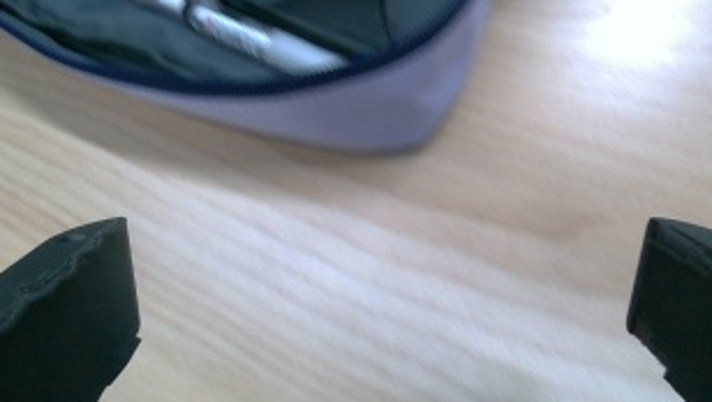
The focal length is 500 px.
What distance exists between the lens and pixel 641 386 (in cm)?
13.0

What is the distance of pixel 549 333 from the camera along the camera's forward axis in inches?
5.41

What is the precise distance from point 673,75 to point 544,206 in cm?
7.6

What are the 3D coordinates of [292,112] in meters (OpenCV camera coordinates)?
(-0.020, -0.028, 0.160)

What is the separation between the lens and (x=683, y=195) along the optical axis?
0.515ft

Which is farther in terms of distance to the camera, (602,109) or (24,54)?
(24,54)

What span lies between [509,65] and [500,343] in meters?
0.104

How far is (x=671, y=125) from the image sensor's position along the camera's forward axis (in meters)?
0.170

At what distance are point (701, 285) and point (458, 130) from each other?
10.6 centimetres

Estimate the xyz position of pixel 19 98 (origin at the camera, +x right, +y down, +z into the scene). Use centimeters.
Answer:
(-13.3, -4.1, 19.4)

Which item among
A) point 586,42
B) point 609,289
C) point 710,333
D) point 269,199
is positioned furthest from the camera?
point 586,42

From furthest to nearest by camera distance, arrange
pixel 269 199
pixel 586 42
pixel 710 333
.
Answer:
pixel 586 42
pixel 269 199
pixel 710 333

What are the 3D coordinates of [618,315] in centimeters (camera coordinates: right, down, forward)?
(7.2, 3.2, 13.9)

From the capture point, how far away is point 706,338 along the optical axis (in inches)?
2.99

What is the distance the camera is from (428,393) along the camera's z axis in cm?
13.1

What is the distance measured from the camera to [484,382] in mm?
132

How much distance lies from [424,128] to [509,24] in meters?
0.064

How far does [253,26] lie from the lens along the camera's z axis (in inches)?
7.30

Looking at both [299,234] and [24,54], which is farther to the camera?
[24,54]

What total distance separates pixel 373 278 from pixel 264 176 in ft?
0.169

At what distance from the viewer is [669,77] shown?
0.181 meters

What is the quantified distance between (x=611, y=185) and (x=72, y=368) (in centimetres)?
15.4

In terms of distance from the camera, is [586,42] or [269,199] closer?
[269,199]
